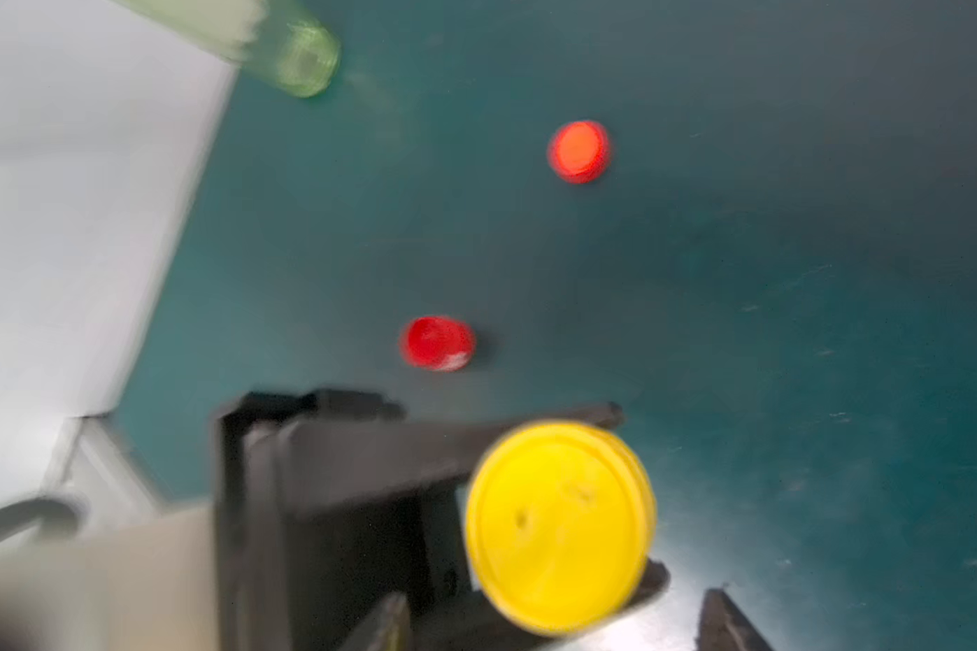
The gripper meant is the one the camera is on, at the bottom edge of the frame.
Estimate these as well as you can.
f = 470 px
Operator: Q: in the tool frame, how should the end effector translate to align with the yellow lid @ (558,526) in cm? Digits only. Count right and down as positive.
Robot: (0.2, -2.4)
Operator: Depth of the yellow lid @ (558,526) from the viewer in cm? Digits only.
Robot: 8.5
